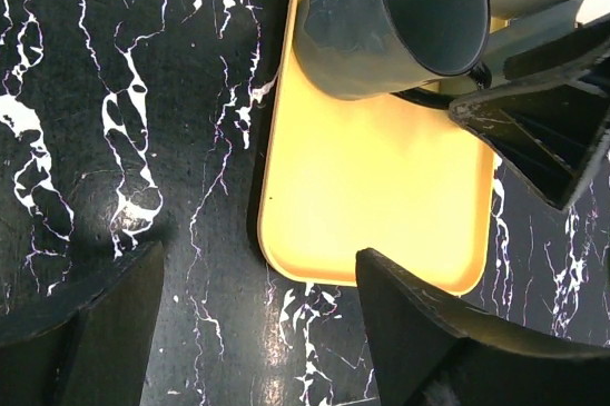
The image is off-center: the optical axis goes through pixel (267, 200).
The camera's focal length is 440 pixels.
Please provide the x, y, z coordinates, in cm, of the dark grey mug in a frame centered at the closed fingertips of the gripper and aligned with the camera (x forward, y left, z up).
(14.2, -9.4, 15.3)

